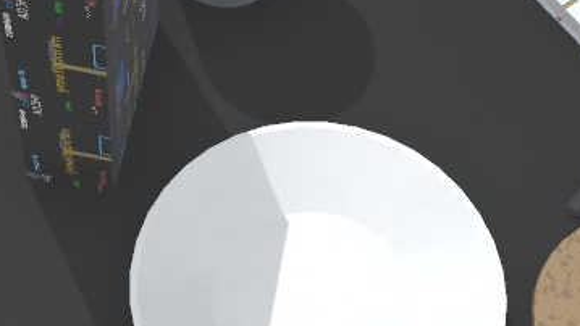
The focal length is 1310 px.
farther target (pixel x=222, y=312, pixel x=522, y=0): pixel x=522, y=0
the plate at x=317, y=297 camera distance (millimetres): 543
lens-to-pixel x=438, y=255 distance (millimetres): 550
estimated depth of pixel x=189, y=192 (millimetres): 543
